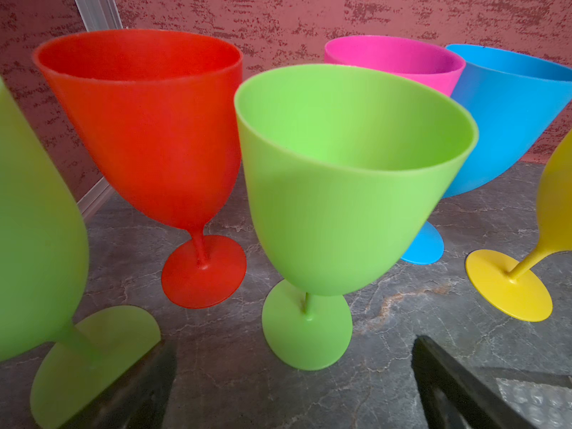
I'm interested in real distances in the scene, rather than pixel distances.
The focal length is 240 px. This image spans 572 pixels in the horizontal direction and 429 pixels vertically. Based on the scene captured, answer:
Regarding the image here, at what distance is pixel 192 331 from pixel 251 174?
0.516ft

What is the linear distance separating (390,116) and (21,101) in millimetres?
375

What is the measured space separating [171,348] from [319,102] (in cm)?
12.1

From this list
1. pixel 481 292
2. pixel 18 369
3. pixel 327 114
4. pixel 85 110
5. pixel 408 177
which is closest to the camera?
pixel 408 177

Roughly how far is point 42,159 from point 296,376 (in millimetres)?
177

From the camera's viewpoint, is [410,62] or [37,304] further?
[410,62]

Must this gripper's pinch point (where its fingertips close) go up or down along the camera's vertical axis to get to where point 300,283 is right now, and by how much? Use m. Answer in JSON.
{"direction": "up", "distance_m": 0.022}

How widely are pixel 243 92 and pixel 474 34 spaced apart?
1.324 feet

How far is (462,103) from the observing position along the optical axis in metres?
0.150

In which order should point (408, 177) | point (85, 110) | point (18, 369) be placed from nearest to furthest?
point (408, 177)
point (85, 110)
point (18, 369)

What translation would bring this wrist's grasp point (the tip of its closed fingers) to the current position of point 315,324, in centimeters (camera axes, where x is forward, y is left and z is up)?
(10.0, -2.1, -3.4)

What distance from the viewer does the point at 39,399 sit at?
0.157 m

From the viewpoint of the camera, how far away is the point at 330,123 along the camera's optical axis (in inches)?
4.93

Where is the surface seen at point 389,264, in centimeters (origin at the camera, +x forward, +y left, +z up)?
(9.1, -4.0, -1.8)

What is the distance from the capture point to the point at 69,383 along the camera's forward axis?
0.163 meters

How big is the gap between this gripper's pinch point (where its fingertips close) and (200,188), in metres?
0.082

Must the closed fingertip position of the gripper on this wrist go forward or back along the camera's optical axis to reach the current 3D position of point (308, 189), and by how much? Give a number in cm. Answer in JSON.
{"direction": "back", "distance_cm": 3.1}

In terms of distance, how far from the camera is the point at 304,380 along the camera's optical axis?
0.558ft

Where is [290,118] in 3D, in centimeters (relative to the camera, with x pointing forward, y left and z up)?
(11.9, -0.3, 4.4)

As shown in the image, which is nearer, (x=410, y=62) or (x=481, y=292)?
(x=410, y=62)

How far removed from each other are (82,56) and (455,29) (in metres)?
0.418

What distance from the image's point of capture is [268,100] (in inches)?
4.18

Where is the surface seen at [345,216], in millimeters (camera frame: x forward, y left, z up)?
(67, -17, -1)

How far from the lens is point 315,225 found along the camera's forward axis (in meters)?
0.072

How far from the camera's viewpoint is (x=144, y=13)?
1.134 feet

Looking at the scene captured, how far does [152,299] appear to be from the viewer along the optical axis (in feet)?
0.675

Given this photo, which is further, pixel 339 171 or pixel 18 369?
pixel 18 369
